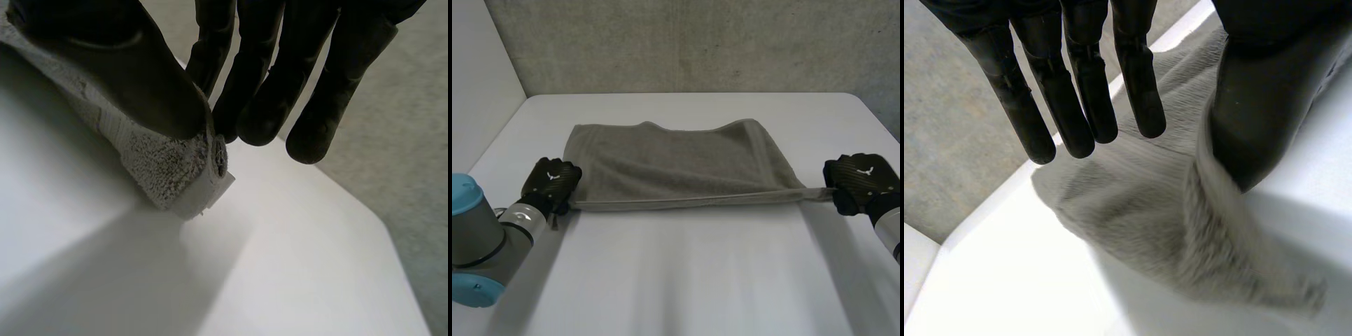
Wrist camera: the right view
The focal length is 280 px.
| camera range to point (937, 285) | 16.4 in |
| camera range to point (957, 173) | 22.4 in |
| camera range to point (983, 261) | 15.1 in |
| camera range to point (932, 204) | 22.2 in |
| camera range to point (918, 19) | 19.4 in |
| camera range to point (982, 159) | 23.0 in |
